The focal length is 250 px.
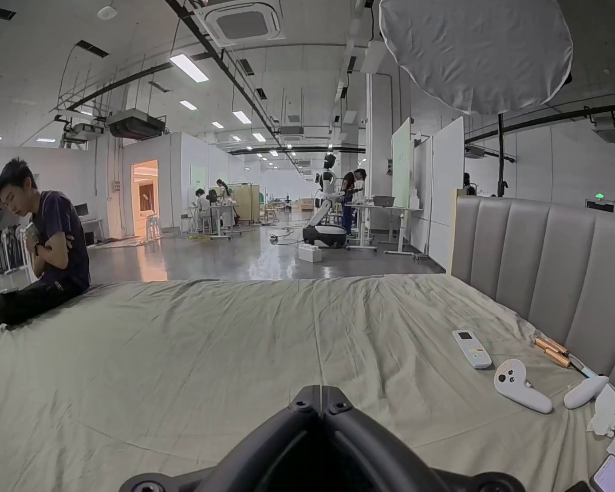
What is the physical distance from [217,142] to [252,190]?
92.63 inches

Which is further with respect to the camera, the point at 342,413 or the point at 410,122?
the point at 410,122

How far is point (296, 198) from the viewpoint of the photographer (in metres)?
7.322

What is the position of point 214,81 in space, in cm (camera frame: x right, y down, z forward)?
(-251.7, -452.3, 571.2)

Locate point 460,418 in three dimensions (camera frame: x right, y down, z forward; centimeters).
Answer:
(23.4, 25.6, 27.3)

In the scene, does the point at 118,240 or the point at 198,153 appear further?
the point at 198,153

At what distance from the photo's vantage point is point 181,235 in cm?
612.6

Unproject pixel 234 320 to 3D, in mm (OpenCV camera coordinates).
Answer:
(-196, 195, 635)

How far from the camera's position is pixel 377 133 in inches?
218.21

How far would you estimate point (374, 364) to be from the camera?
17.27 inches

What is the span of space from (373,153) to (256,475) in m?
6.194

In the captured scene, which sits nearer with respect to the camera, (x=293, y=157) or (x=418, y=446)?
(x=418, y=446)

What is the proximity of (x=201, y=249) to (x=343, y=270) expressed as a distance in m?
2.987

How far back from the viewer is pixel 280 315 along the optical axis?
671 millimetres

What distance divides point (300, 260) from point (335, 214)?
1.465 metres

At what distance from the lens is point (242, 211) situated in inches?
277.39

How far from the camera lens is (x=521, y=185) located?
6095 mm

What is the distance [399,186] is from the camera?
394.7 centimetres

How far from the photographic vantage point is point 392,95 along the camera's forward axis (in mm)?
5349

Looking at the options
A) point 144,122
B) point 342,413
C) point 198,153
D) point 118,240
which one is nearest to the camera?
point 342,413

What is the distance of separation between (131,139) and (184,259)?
18.268ft

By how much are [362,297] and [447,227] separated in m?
2.390

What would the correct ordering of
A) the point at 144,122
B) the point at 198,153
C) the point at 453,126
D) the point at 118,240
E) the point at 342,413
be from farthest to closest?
1. the point at 198,153
2. the point at 118,240
3. the point at 144,122
4. the point at 453,126
5. the point at 342,413
